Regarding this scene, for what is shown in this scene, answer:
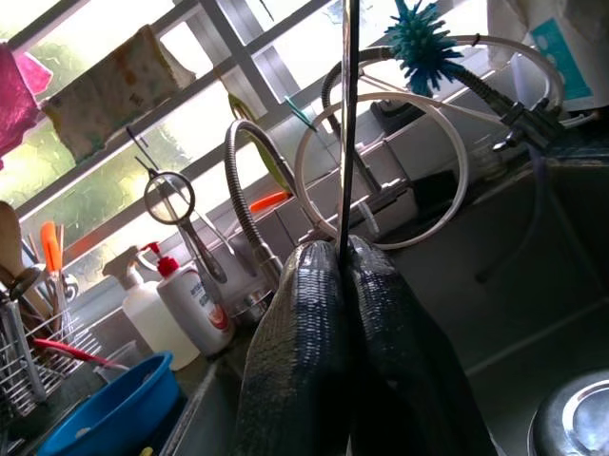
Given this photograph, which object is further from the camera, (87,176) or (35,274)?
(87,176)

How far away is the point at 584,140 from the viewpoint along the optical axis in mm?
463

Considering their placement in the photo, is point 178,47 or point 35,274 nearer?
point 35,274

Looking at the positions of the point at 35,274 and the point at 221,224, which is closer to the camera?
the point at 35,274

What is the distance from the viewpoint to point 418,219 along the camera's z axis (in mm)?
558

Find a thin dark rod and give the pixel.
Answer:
(346, 123)

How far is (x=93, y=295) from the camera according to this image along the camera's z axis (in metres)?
0.631

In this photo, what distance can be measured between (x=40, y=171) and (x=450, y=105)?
0.654 metres

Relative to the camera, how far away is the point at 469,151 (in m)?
0.544

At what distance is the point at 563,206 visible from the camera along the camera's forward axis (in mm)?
497

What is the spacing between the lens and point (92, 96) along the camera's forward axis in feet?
1.930

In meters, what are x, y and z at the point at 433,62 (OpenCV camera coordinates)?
(0.122, -0.166, 0.370)

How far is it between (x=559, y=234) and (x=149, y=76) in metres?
0.645

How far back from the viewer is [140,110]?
59.1cm

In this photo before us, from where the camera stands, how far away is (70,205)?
0.641 meters

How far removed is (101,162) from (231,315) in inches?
12.98

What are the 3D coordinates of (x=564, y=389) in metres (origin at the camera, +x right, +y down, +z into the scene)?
(0.297, 0.186, 0.436)

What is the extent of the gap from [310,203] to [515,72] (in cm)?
33.8
